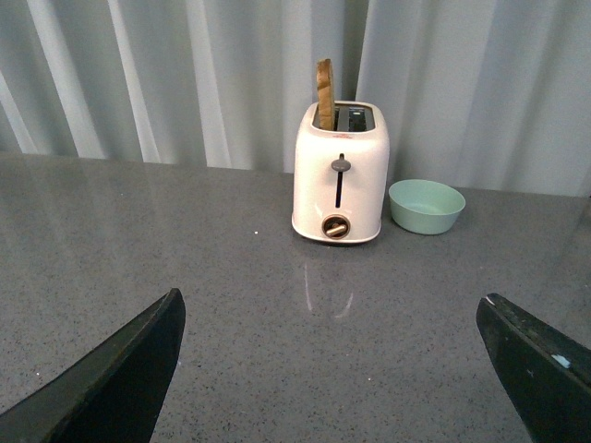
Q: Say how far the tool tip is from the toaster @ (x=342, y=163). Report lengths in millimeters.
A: About 361 mm
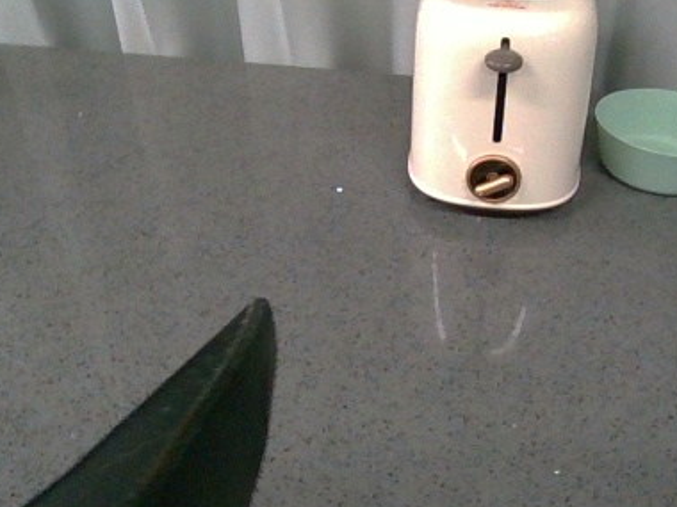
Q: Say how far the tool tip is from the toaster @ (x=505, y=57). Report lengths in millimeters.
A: About 361 mm
